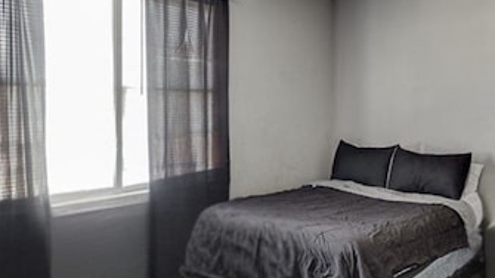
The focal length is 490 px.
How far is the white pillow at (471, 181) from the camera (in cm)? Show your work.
Opposite edges: (477, 163), (468, 196)
Physical size: about 27.7 cm
Size in pixels = sqrt((477 - 468)^2 + (196 - 163)^2) = 34 px
Depth = focal length * physical size / size in pixels = 490 * 27.7 / 34 = 399.2 cm
